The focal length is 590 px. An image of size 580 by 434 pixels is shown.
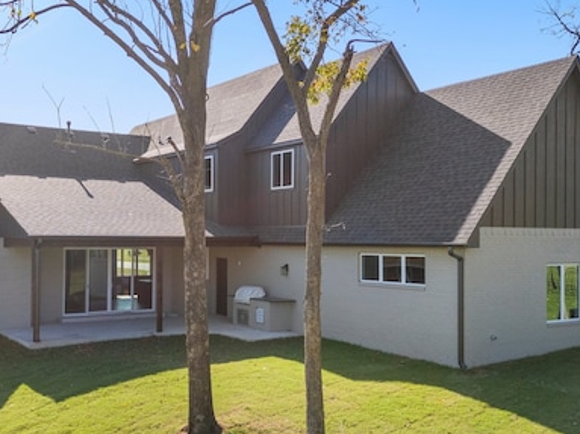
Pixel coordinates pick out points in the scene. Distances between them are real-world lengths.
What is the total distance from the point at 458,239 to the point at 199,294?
19.7ft

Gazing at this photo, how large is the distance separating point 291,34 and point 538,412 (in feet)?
22.5

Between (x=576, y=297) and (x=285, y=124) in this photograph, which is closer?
(x=576, y=297)

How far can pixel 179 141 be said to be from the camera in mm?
21225

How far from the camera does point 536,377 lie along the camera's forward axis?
11582mm

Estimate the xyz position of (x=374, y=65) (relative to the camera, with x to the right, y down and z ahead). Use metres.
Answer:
(2.35, -4.26, 17.20)

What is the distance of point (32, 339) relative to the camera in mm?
13481

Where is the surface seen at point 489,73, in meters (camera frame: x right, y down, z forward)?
(5.30, -3.84, 16.65)

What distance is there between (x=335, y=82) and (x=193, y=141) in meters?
2.14

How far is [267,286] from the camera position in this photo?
17004 mm

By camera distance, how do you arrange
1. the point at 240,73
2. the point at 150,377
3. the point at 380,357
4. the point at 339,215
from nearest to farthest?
the point at 150,377
the point at 380,357
the point at 339,215
the point at 240,73

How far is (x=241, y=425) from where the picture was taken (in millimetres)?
8290

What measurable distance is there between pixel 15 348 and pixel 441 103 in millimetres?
12709

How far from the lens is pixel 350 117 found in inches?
651

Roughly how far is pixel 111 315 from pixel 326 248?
6.91 meters

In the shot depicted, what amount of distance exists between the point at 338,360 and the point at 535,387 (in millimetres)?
3703

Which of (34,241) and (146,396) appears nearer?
(146,396)

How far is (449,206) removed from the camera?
13.0m

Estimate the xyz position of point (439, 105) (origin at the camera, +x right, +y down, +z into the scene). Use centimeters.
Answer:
(408, -307, 1692)

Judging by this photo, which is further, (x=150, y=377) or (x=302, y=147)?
(x=302, y=147)

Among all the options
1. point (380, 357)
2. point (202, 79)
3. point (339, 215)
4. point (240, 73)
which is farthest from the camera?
point (240, 73)

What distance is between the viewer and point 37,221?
47.1 ft

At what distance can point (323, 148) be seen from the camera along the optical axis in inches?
289
